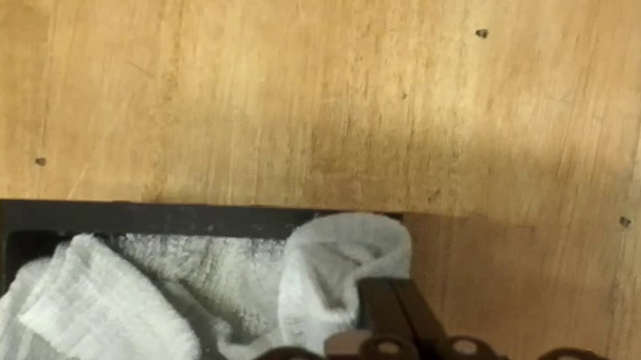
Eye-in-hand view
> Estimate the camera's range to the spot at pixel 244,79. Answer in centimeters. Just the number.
33.5
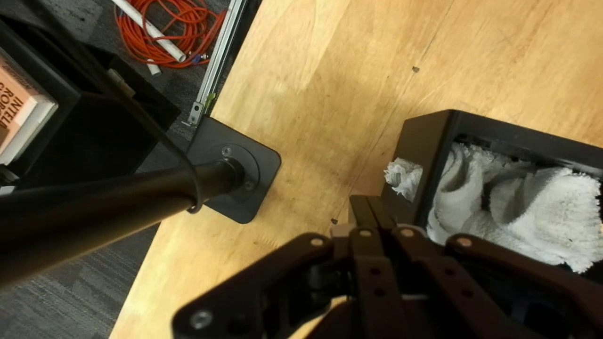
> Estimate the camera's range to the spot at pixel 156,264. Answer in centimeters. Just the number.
34.6
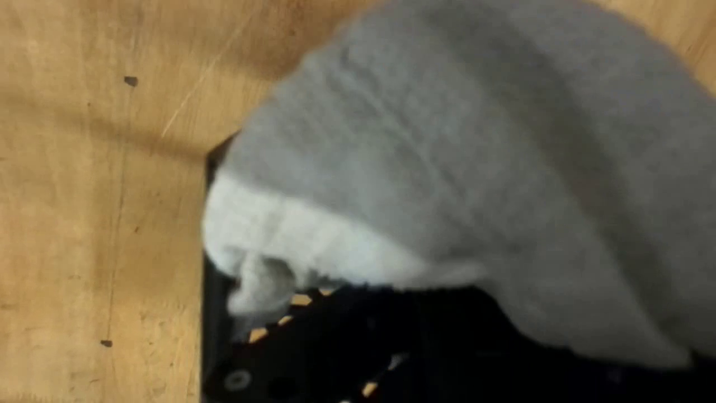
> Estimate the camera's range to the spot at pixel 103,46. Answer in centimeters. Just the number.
19.3
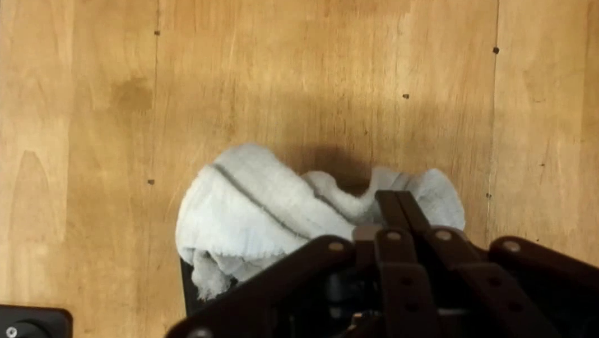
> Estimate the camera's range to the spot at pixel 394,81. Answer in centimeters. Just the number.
35.9
